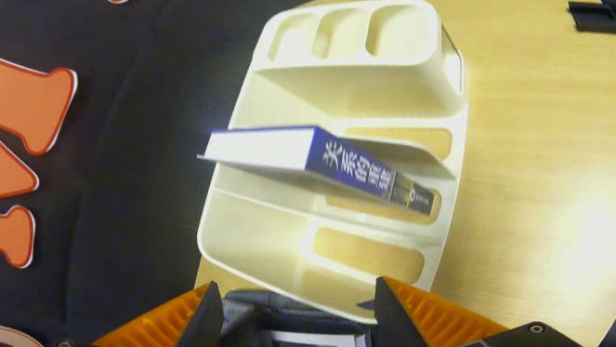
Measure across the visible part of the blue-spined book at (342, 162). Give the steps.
True span: about 20.2 cm
Edges: (211, 130), (413, 180)
Span in the image = sqrt((413 - 211)^2 + (180 - 130)^2) = 208 px
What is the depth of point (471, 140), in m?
0.320
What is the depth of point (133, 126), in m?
0.505
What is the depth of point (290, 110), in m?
0.407
